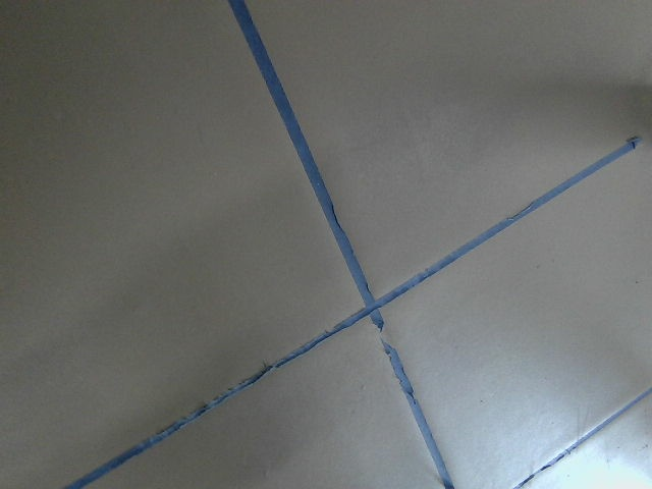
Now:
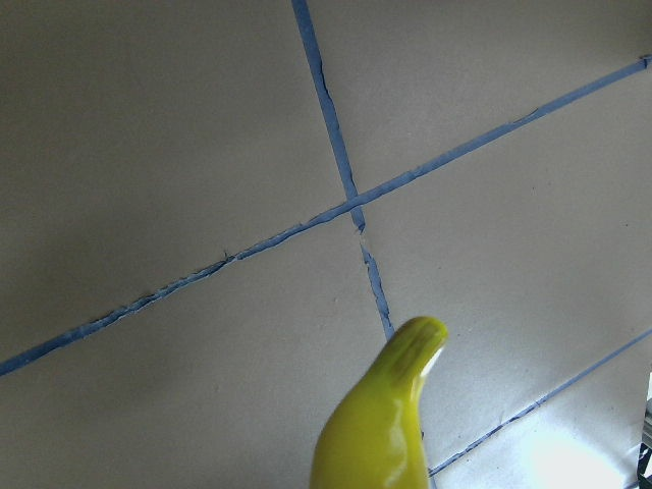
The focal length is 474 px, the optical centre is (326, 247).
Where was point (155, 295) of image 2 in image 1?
[209, 405]
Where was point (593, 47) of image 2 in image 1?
[580, 142]
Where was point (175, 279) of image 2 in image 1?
[224, 390]
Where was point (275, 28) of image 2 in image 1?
[292, 186]
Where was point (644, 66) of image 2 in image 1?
[633, 147]
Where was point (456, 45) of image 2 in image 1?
[450, 167]
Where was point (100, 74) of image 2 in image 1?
[155, 248]
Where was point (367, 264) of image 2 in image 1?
[388, 354]
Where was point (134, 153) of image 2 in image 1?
[185, 300]
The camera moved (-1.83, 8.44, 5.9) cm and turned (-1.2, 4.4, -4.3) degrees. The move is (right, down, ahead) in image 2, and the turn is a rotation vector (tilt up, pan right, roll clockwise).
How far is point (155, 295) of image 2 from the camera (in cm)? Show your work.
Same point in image 1: (209, 405)
Lens distortion: small
With the camera's turn undone = (209, 405) rotated by (1.2, -4.4, 4.3) degrees = (159, 387)
Disparity in y = 387 - 295 = 92 px
Pixels from centre = 387 - 247 = 140 px
Depth = (focal length * move down - pixels from centre * move ahead) / disparity = (474 * 8.44 - 140 * 5.9) / 92 = (4000.56 - 826) / 92 = 3174.56 / 92 = 34.5 cm
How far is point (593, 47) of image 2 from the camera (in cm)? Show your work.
Same point in image 1: (580, 142)
Lens distortion: small
With the camera's turn undone = (580, 142) rotated by (1.2, -4.4, 4.3) degrees = (543, 153)
Disparity in y = 153 - 47 = 106 px
Pixels from centre = 153 - 247 = -94 px
Depth = (focal length * move down - pixels from centre * move ahead) / disparity = (474 * 8.44 - (-94) * 5.9) / 106 = (4000.56 - (-554.6)) / 106 = 4555.16 / 106 = 43.0 cm
